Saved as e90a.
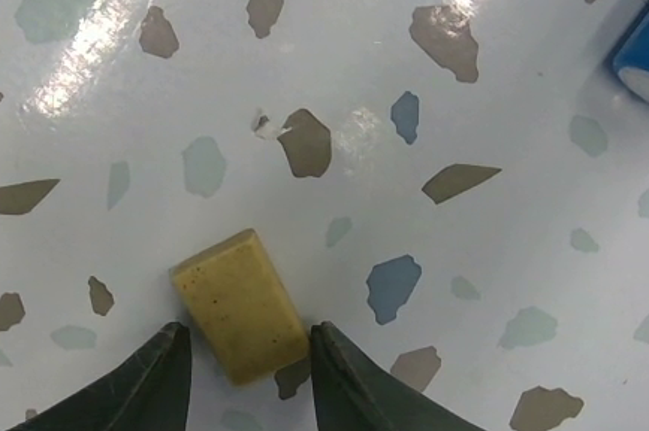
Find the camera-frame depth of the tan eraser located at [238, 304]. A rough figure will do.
Around 14 centimetres.
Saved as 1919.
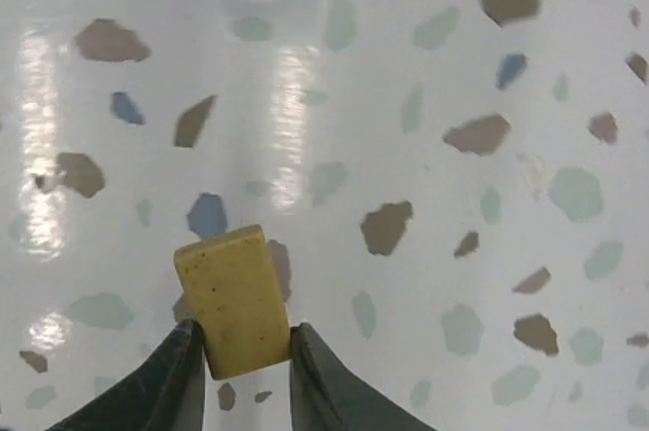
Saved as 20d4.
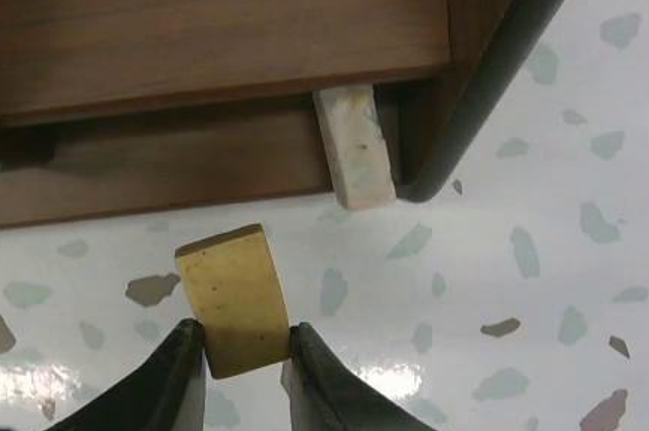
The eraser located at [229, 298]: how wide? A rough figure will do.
Around 2 centimetres.
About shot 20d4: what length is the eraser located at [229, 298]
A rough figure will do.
Around 3 centimetres.
